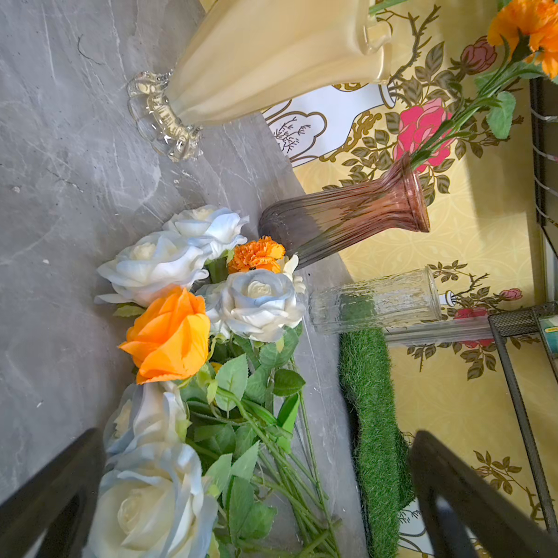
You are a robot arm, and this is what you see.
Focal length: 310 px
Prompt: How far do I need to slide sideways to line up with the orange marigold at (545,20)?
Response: Right 23.6 cm.

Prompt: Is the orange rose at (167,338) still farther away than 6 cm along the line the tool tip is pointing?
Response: Yes.

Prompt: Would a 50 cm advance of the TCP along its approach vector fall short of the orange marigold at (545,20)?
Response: No.

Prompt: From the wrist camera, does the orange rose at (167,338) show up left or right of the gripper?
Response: Left.

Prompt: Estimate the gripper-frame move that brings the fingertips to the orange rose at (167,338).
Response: Left 5.5 cm, then down 4.1 cm, then forward 10.1 cm.

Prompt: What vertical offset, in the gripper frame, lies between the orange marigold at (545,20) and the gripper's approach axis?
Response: Up 14.4 cm.

